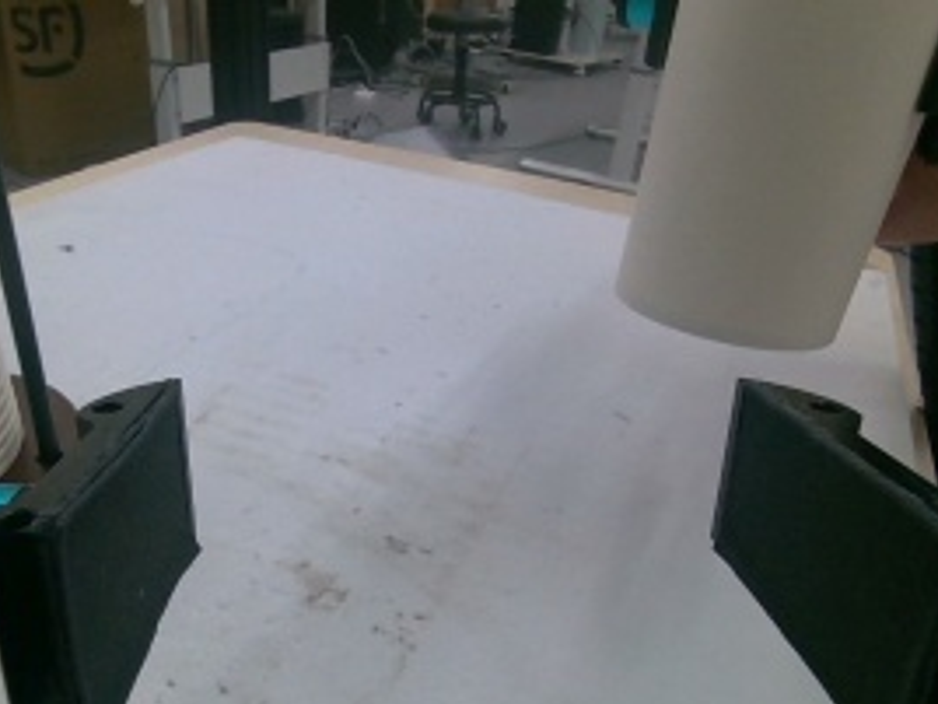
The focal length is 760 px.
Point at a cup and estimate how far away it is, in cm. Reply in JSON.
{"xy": [757, 159], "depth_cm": 16.2}
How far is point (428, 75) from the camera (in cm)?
357.5
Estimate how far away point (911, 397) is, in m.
0.352
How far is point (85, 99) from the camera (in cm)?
245.1
